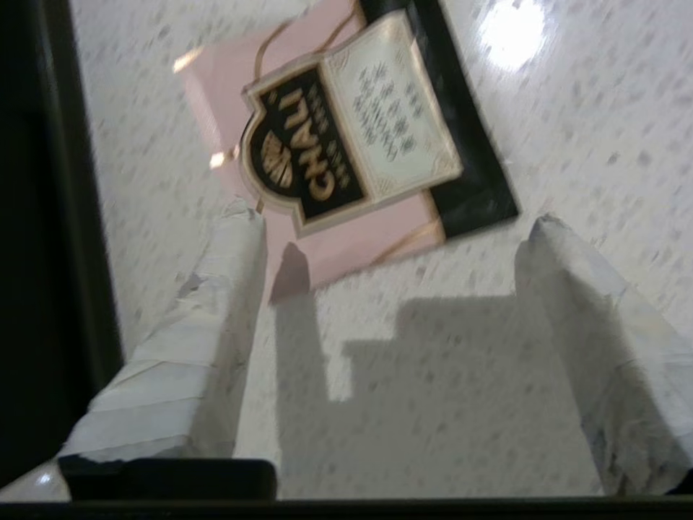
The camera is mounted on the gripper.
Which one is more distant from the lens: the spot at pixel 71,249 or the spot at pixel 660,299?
the spot at pixel 71,249
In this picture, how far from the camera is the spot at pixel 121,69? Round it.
17cm
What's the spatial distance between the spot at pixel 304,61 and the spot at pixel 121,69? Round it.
7cm
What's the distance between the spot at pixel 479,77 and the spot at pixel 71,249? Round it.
15cm
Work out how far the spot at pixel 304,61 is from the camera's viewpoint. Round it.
14cm
